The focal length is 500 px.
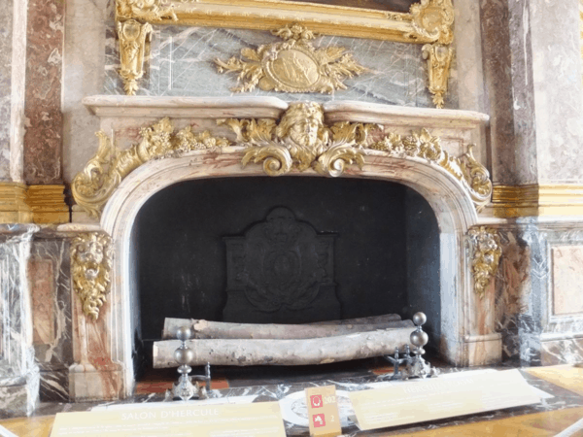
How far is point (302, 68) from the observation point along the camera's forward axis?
3650 millimetres

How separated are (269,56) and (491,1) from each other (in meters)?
1.88

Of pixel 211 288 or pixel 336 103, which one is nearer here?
pixel 336 103

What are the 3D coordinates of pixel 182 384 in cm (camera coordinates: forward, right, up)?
(312, -68, -104)

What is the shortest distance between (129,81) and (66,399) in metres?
2.14

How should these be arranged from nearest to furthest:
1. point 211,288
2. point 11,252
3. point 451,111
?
point 11,252 < point 451,111 < point 211,288

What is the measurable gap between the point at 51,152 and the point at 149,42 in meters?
1.00

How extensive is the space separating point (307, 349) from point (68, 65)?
8.49 ft

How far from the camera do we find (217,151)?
3.37 metres

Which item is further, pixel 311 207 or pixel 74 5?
pixel 311 207

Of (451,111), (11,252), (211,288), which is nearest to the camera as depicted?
(11,252)

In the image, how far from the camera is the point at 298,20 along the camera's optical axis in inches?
143

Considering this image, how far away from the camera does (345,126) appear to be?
354 cm

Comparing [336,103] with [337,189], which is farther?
[337,189]

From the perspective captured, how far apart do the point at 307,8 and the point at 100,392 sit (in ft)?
9.92

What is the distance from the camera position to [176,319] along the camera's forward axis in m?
3.92

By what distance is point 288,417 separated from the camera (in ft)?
9.66

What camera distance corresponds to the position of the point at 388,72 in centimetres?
381

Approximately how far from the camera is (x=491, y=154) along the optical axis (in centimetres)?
396

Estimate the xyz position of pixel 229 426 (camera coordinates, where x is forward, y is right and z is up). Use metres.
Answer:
(2.53, -0.31, -1.05)

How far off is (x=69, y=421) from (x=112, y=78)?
2169 mm

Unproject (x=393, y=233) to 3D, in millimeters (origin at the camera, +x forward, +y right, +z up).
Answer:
(4746, 965, -143)

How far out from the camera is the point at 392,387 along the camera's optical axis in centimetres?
289
